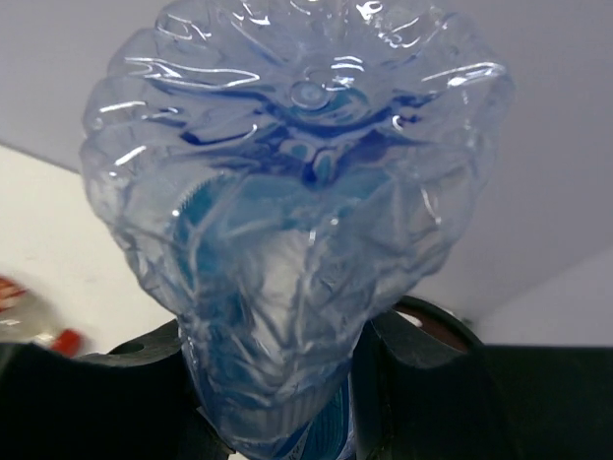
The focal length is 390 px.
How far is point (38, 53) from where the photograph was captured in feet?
1.47

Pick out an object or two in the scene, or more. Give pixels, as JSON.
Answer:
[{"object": "clear blue-label bottle", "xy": [295, 242]}]

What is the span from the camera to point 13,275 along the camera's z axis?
495 millimetres

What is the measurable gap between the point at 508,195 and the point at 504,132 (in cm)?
8.4

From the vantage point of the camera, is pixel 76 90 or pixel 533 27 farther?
pixel 76 90

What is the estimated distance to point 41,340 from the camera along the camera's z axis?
0.44 meters

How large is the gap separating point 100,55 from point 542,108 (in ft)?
1.49

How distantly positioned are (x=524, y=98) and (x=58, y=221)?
0.59 meters

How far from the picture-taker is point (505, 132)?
14.30 inches

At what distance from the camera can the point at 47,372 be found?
0.04 meters

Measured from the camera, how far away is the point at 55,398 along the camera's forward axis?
0.123 feet

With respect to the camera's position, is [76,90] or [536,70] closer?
[536,70]

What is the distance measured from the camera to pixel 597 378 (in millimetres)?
32

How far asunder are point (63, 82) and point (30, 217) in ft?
0.65

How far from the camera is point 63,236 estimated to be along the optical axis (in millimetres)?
536

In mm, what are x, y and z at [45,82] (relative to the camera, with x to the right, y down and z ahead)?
(-322, -183, 479)

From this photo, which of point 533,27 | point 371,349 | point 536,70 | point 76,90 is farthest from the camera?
point 76,90

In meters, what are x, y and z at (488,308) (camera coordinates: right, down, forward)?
(0.281, 0.122, 0.587)
